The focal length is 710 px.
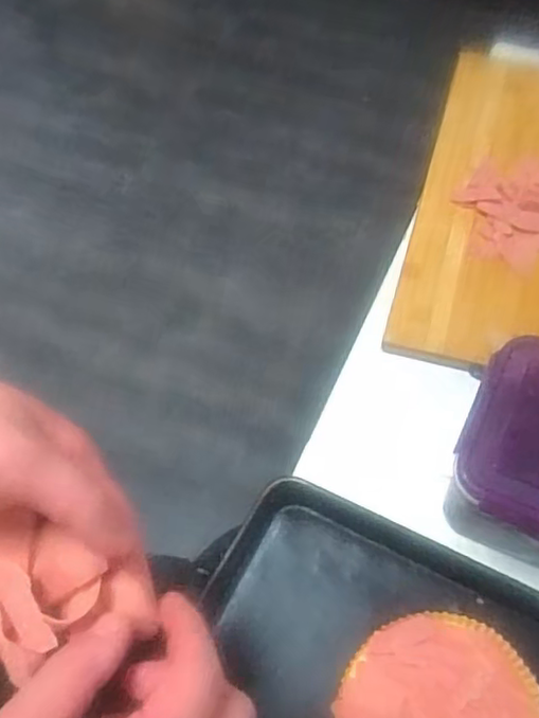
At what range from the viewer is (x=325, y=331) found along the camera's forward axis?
5.612 feet

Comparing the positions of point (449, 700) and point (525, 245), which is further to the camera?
point (525, 245)

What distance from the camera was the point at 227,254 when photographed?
188.2 cm

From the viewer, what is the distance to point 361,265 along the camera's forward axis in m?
1.81

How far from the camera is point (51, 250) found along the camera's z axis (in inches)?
75.35

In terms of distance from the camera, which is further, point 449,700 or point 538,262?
point 538,262

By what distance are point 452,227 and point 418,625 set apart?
396 millimetres

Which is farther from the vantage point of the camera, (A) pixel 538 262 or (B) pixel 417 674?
(A) pixel 538 262

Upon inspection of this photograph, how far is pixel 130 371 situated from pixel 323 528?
119.6cm

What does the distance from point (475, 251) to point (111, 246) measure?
4.488 feet

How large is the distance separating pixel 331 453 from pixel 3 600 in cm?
41.5

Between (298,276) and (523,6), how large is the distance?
1131mm

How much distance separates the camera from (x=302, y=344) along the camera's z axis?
5.582ft

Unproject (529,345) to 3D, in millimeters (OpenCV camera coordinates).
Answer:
(197, -9, 529)

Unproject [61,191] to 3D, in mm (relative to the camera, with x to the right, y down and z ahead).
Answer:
(-552, -443, 1978)

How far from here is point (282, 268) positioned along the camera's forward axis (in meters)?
1.85

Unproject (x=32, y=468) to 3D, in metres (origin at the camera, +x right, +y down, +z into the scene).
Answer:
(-0.091, 0.043, 0.276)

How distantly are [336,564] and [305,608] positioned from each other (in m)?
0.04

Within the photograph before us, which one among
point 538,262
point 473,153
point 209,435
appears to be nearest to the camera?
point 538,262

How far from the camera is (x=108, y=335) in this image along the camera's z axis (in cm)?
177.9

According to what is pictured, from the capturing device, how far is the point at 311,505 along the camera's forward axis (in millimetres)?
571

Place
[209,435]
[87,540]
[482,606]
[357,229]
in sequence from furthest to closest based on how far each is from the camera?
[357,229], [209,435], [482,606], [87,540]

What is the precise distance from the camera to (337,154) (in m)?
1.97
